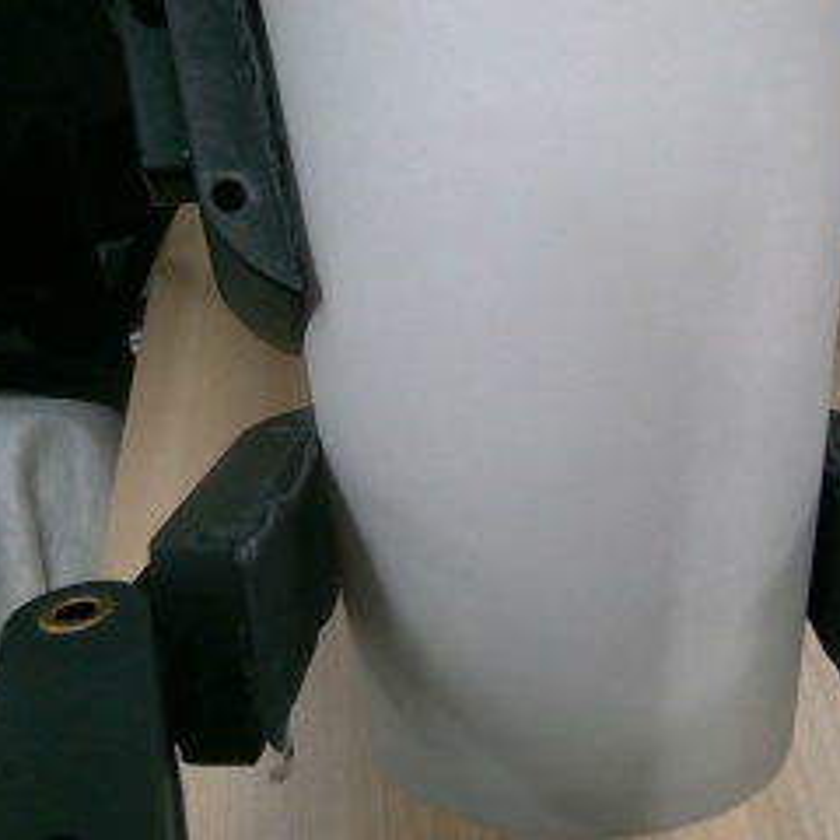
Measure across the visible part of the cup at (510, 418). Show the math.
Actual size: about 5.3 cm
Opposite edges: (316, 418), (827, 418)
Size in the image = 827 - 316 = 511 px
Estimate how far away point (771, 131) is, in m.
0.062
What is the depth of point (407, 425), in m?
0.071
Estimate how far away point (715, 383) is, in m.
0.068
